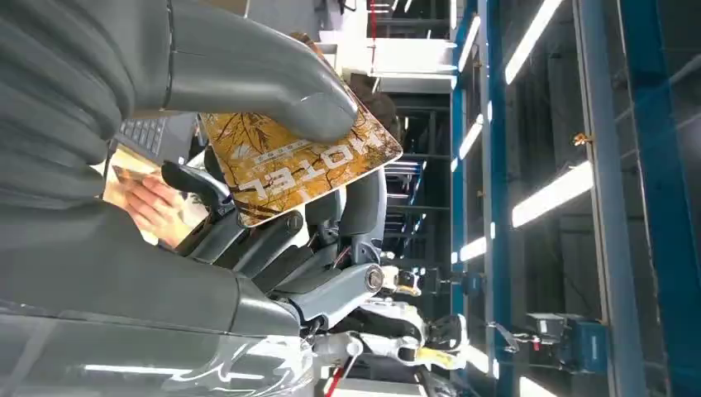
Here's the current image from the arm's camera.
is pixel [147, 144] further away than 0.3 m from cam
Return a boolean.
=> true
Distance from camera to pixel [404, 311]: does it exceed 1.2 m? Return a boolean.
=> true
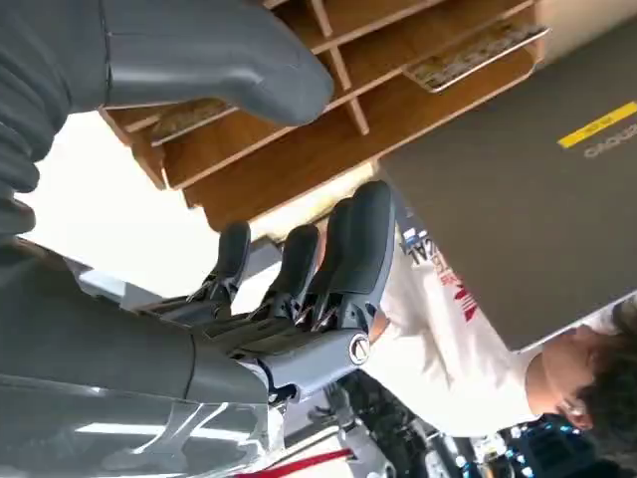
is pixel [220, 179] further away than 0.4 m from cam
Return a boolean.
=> false
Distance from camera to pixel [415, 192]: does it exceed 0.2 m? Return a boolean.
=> true
